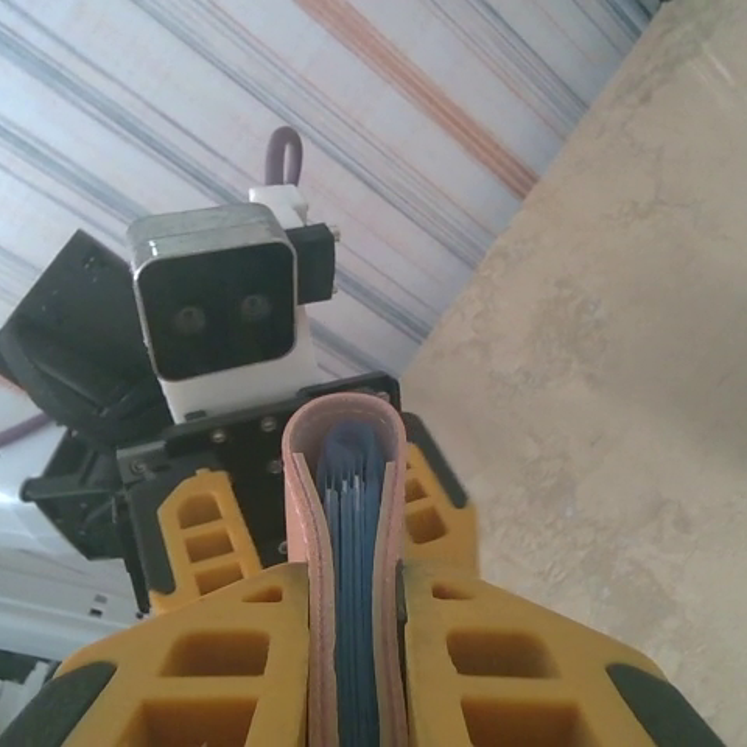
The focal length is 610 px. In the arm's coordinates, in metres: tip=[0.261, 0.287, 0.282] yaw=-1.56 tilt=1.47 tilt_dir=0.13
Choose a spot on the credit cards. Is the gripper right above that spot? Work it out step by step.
Credit cards: at (358, 506)
Going straight down, the gripper lands at: (361, 590)
Error right in the picture ~ 0.006 m
Error up in the picture ~ 0.010 m
Picture right, in the arm's axes = (cos(yaw), sin(yaw)) = (cos(-1.56), sin(-1.56)) = (0.011, -1.000)
Picture up, in the arm's axes = (-sin(yaw), cos(yaw)) = (1.000, 0.011)
Move = error right * picture right + error up * picture up = 0.006 * (0.011, -1.000) + 0.010 * (1.000, 0.011) = (0.010, -0.006) m
Target = tip + move = (0.261, 0.287) + (0.010, -0.006) = (0.271, 0.281) m
Length of the move = sqrt(0.010**2 + (-0.006)**2) = 0.012 m
Lined up (within 0.02 m)? 0.012 < 0.02, so yes
